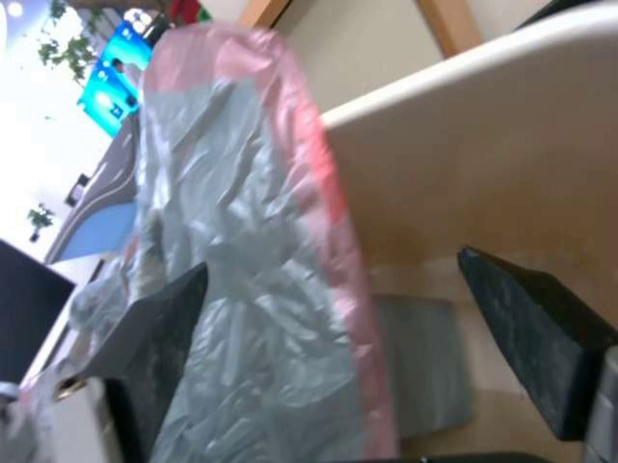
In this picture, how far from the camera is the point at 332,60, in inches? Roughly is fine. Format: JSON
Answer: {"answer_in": 14}
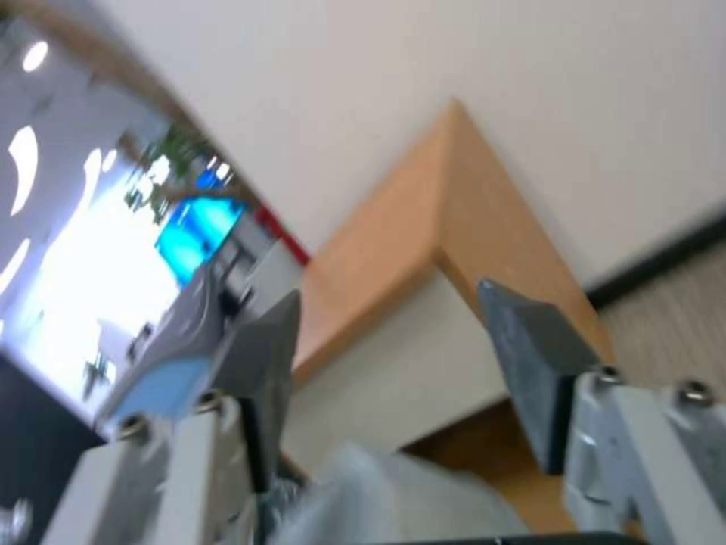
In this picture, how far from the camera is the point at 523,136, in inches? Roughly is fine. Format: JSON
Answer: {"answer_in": 24}
